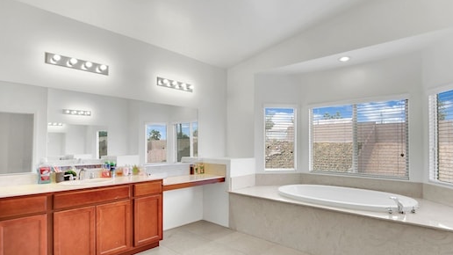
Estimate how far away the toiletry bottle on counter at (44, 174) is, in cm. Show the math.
Edge pixels: (44, 166), (44, 183)
Physical size ~ 18.0 cm
Size in pixels = 183 - 166 = 17 px
Focal length ~ 240 px
Distance from the camera = focal length * physical size / size in pixels = 240 * 18.0 / 17 = 254.1 cm
